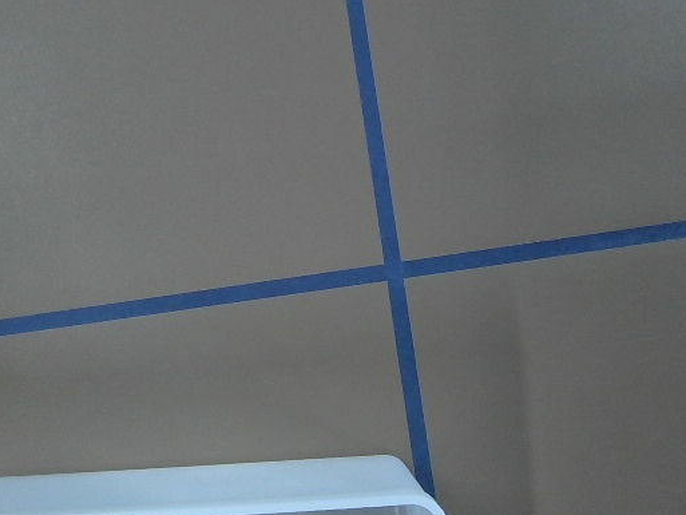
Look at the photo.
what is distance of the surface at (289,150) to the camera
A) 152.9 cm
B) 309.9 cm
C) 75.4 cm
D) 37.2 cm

D)

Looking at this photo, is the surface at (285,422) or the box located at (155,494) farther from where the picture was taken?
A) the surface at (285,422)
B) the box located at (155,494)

A)

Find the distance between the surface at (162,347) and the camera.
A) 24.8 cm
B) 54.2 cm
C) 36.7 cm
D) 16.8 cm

C)

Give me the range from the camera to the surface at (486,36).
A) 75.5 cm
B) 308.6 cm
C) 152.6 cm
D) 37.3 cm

D)

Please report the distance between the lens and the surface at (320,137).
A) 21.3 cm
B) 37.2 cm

B)

